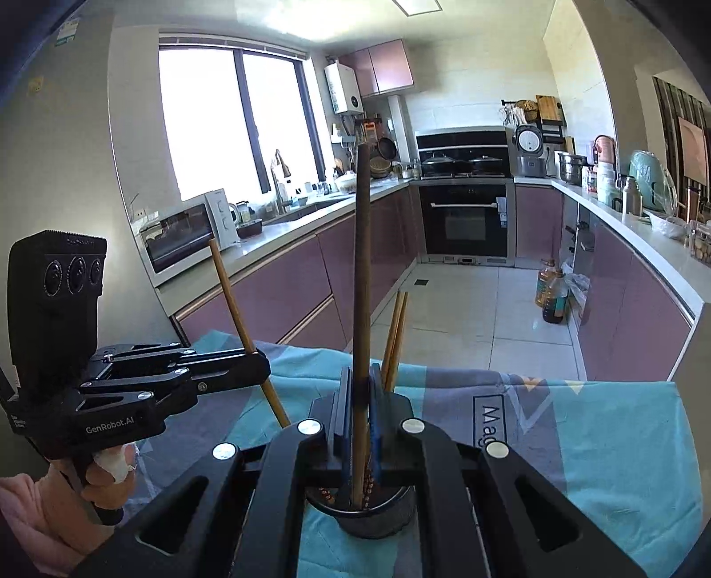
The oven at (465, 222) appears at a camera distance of 197.9 cm.
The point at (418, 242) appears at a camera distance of 226.8 cm.
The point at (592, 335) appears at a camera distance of 85.2 cm.
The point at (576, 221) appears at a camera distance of 113.1 cm.
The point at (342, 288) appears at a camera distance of 133.5 cm.
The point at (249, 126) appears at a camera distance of 138.4 cm.
